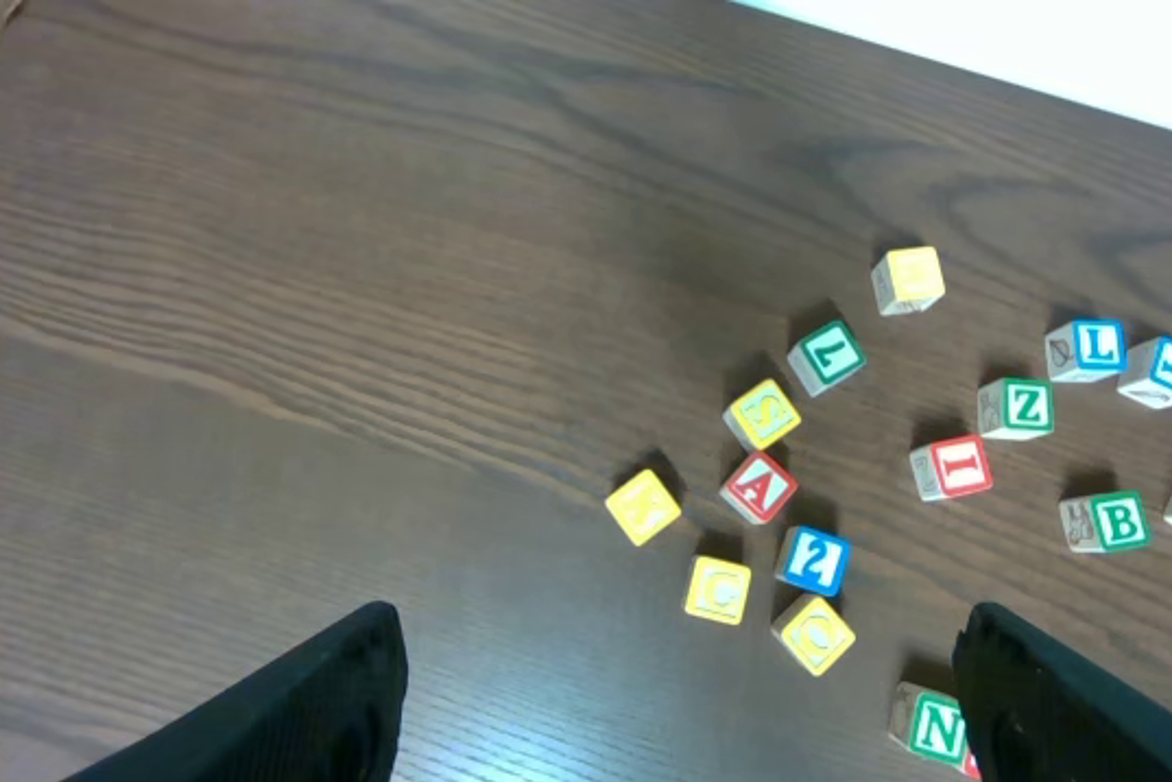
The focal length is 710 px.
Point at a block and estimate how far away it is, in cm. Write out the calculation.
Position in the image: (812, 632)
Edges: (788, 608), (839, 659)
Span in the image = √((839 − 788)² + (659 − 608)²) = 72 px
Real span ≈ 3.6 cm
Distance from the camera = focal length × real span ÷ span in the image = 710 × 3.6 ÷ 72 = 35.5 cm
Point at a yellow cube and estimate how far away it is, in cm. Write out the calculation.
Position in the image: (716, 597)
Edges: (710, 620), (724, 562)
Span in the image = √((724 − 710)² + (620 − 562)²) = 60 px
Real span ≈ 3.0 cm
Distance from the camera = focal length × real span ÷ span in the image = 710 × 3.0 ÷ 60 = 35.5 cm
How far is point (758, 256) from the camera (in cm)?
44.5
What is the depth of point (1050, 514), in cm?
42.1
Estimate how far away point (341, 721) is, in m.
0.082
